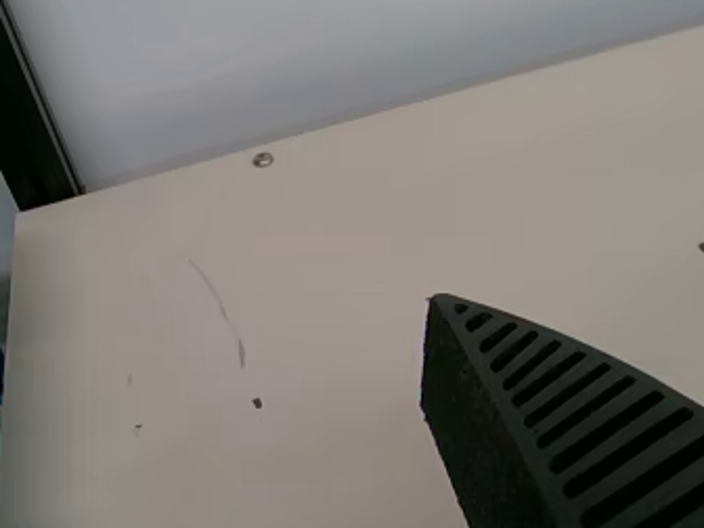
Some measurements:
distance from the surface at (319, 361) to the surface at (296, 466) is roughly 0.06 meters
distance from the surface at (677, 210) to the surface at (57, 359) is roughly 0.34 meters
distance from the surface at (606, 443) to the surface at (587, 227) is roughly 0.37 meters
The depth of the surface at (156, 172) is 0.59 meters.
